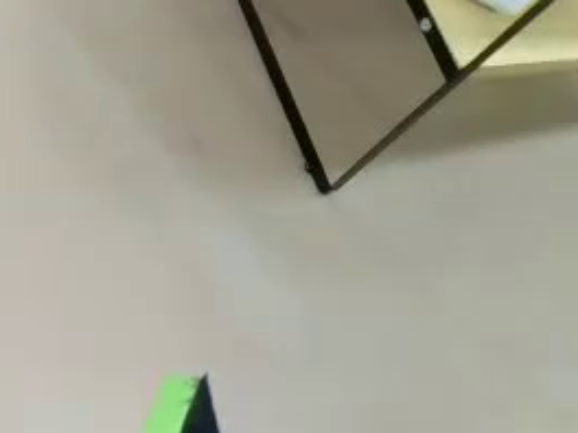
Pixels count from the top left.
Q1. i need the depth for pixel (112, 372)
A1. approx. 0.44 m

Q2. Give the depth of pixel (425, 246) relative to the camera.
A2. approx. 0.59 m

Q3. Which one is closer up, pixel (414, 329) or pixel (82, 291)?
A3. pixel (82, 291)

